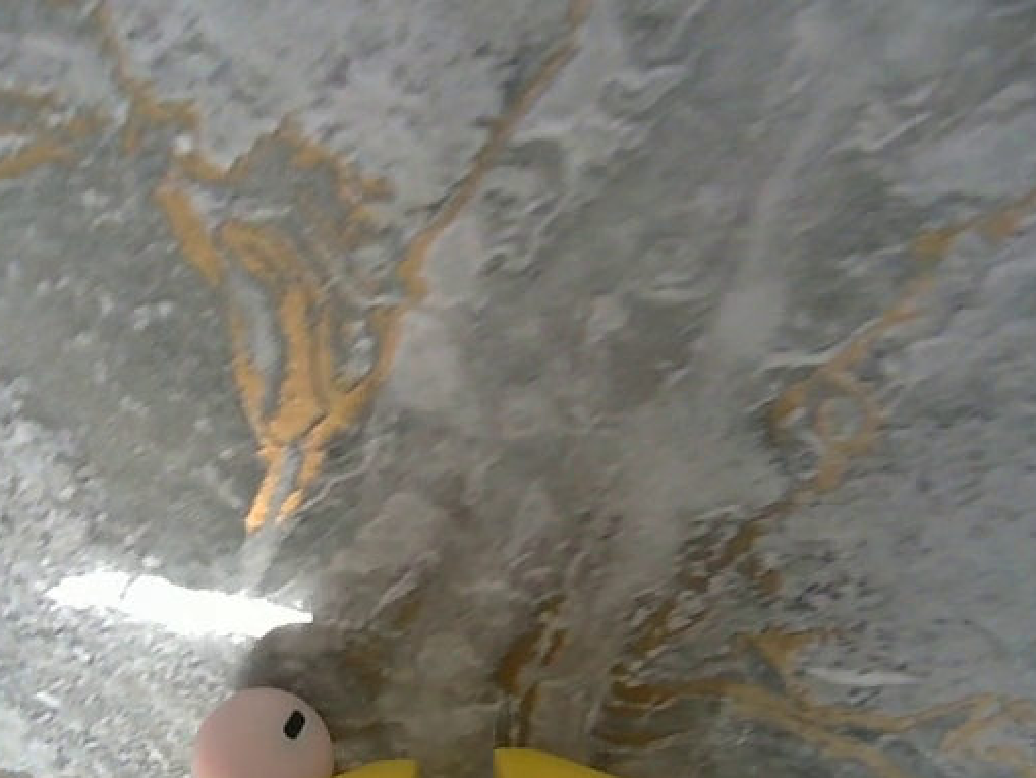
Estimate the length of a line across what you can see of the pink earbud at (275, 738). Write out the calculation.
Real size ≈ 1.5 cm
Edge pixels: (194, 768), (322, 722)
Size in pixels = √((322 - 194)² + (768 - 722)²) = 136 px
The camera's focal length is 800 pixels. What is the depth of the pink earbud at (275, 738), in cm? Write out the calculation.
Distance = focal length · real size / size in pixels = 800 · 1.5 / 136 = 8.8 cm
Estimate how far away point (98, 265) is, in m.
0.08
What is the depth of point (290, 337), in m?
0.08
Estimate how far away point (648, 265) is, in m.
0.07
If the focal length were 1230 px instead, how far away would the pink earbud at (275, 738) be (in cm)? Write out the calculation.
Distance = focal length · real size / size in pixels = 1230 · 1.5 / 136 = 13.6 cm
